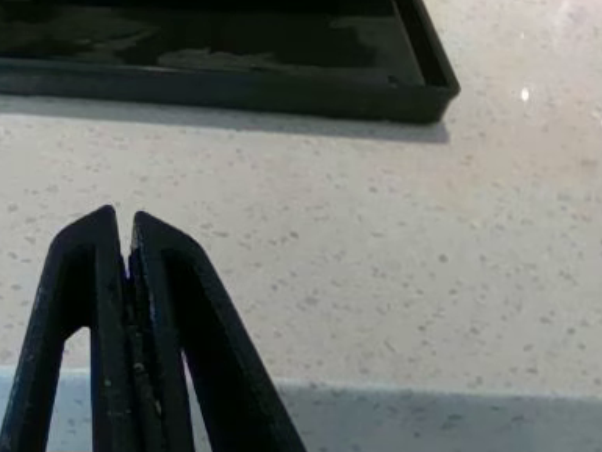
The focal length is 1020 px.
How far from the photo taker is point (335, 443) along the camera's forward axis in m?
0.33

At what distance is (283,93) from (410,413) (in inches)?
6.09

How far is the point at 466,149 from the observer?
0.44 m

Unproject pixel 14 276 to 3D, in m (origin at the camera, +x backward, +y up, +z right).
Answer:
(-0.331, -0.016, -0.095)

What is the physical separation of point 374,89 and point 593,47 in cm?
14.2

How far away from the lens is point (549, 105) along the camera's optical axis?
47.8 cm

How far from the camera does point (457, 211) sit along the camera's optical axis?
405 millimetres

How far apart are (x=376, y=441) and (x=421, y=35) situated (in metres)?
0.22

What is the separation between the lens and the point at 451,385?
1.090 ft

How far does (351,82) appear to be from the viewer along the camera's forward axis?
1.415 feet

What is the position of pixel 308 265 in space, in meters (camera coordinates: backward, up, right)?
(-0.365, -0.014, 0.001)

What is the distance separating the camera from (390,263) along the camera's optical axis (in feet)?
1.23

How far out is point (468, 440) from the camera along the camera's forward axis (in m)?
0.34

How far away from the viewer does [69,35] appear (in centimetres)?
45.0

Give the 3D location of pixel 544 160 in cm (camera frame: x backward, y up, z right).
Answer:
(-44.2, 2.5, 9.2)
